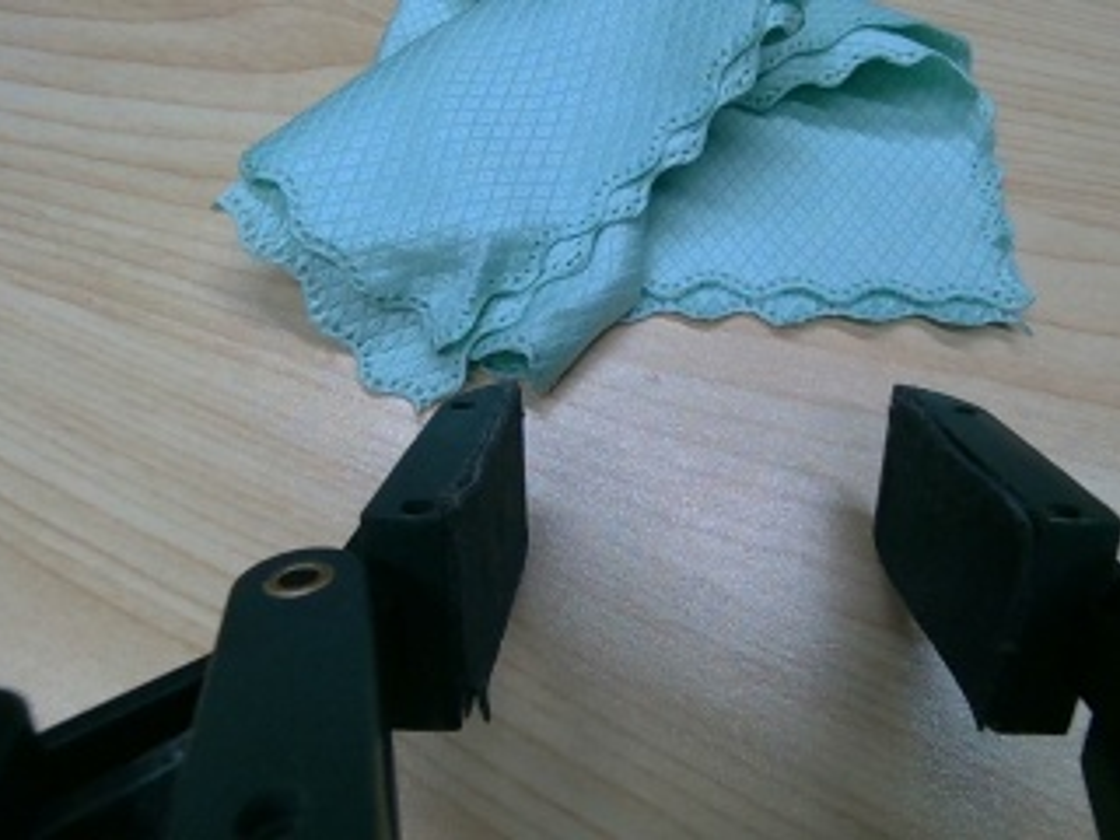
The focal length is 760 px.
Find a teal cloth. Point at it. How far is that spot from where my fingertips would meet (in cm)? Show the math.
Where the fingertips would meet: at (703, 464), depth ≈ 11.2 cm
Teal cloth: at (589, 166), depth ≈ 12.3 cm
Forward = object depth - fingertip depth = 12.3 - 11.2 = 1.1 cm
Right of the fingertips ≈ -1.7 cm
Down from the fingertips ≈ -4.8 cm
Total distance = √(forward² + right² + down²) = √(1.1² + (-1.7)² + (-4.8)²) = 5.2 cm
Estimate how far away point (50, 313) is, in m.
0.128
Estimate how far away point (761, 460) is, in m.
0.114
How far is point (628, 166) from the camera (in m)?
0.124
